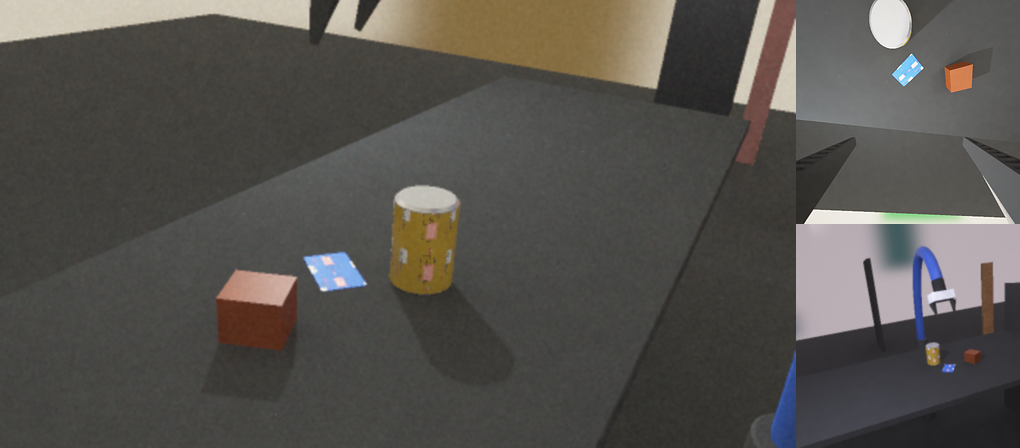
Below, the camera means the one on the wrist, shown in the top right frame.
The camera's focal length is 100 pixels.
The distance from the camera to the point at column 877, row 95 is 37.8 cm.
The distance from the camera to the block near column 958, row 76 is 28.4 cm.
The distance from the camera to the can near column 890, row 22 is 18.1 cm.
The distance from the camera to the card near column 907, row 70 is 32.6 cm.
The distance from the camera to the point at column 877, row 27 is 18.5 cm.
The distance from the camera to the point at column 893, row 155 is 168.2 cm.
